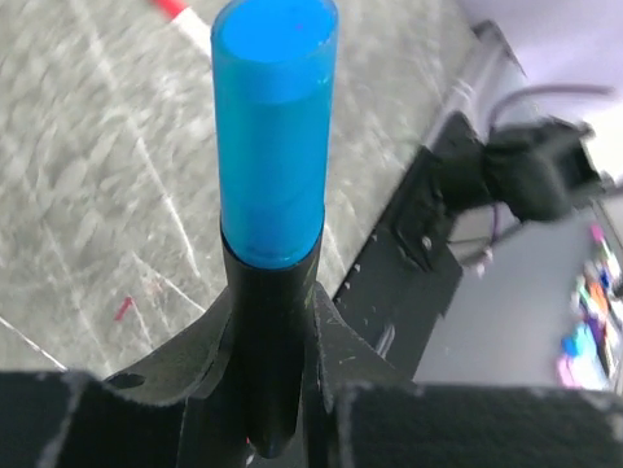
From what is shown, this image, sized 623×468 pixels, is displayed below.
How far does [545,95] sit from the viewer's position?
72.8 cm

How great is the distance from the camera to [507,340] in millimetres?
592

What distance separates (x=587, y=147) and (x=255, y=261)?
407 mm

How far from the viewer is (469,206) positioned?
51.5 centimetres

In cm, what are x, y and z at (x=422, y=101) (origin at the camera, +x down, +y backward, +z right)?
(-14.5, -55.6, 12.2)

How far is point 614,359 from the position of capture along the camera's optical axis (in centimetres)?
77.2

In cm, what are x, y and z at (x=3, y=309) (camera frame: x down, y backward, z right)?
(4.1, -26.8, -16.6)

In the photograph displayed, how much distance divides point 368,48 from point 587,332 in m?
0.503

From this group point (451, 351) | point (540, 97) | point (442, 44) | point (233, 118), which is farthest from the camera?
point (540, 97)

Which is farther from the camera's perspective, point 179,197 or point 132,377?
point 179,197

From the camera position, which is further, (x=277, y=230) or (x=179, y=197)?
(x=179, y=197)

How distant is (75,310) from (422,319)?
12.56 inches

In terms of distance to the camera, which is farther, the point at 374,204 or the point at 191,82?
the point at 374,204

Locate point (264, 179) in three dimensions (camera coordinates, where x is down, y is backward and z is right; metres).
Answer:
(-0.008, -0.073, -0.007)

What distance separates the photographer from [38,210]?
0.286 m

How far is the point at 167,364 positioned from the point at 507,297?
0.585m

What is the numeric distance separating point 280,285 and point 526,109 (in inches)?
29.08

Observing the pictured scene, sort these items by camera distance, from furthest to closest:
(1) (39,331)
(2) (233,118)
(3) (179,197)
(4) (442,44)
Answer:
1. (4) (442,44)
2. (3) (179,197)
3. (1) (39,331)
4. (2) (233,118)

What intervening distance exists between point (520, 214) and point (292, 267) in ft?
1.360

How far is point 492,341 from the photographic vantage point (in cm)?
57.1

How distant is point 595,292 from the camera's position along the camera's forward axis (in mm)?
752

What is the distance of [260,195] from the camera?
2.93 inches

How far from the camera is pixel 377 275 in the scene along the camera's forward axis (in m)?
0.463
